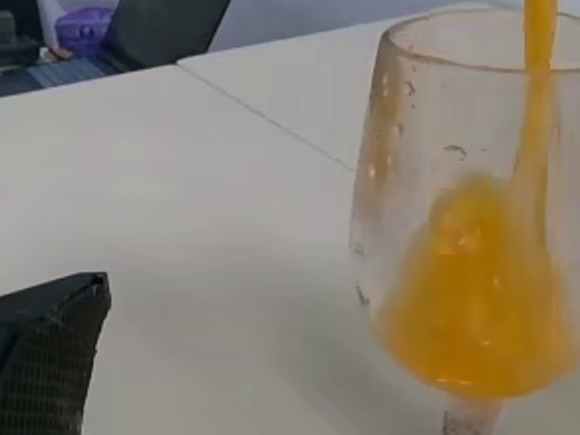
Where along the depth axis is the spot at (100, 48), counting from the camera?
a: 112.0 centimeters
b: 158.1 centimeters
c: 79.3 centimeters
a
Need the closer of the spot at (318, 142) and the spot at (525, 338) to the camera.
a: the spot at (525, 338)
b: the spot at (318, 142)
a
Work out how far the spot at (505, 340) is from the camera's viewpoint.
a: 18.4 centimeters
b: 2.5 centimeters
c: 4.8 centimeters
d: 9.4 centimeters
a
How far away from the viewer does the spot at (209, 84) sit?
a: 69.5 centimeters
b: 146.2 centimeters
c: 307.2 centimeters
a
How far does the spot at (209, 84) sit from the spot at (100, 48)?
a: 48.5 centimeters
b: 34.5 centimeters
a
